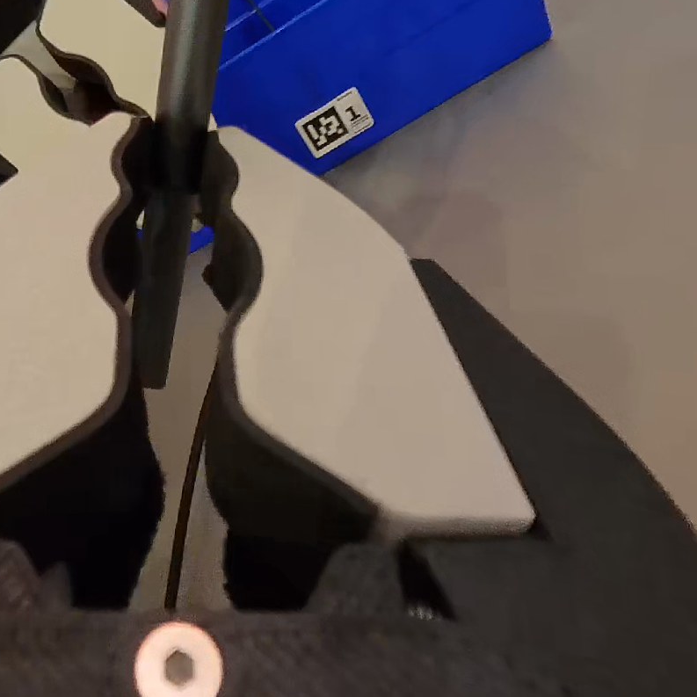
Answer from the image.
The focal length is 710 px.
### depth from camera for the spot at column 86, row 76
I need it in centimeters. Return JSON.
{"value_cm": 20.0}

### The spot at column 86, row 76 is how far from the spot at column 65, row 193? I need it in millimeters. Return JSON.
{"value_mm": 130}

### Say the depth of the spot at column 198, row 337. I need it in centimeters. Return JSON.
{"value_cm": 39.3}

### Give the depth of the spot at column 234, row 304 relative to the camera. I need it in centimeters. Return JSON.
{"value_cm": 10.3}

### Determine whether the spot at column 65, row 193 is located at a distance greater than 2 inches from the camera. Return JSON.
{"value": true}

